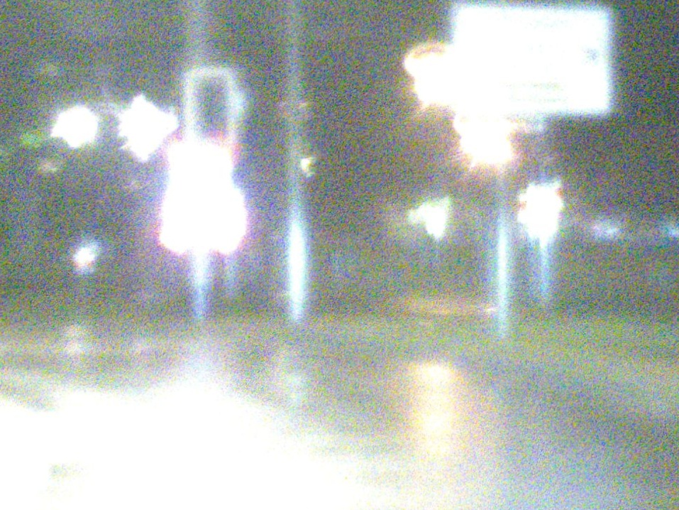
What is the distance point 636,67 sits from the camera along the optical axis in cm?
2462

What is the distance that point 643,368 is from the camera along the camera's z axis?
2173cm

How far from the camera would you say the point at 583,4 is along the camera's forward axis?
80.4 feet

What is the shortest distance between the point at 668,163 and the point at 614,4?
1.69 meters

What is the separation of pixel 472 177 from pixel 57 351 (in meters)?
8.45

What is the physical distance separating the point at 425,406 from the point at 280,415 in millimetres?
6949

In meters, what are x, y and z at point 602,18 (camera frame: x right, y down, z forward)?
(2.68, -2.39, 24.65)

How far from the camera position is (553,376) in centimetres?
2453

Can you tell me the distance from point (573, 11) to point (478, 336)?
4447mm

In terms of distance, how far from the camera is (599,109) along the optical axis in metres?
24.7

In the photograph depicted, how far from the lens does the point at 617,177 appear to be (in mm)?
24589

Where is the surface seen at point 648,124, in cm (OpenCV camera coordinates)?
(315, -132, 2467)

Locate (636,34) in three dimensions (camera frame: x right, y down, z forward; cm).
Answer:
(303, -223, 2460)

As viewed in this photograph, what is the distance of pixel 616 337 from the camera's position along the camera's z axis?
965 inches

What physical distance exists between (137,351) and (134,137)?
2.69 metres

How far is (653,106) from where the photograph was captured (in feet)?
81.0

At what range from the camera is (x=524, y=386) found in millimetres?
20816
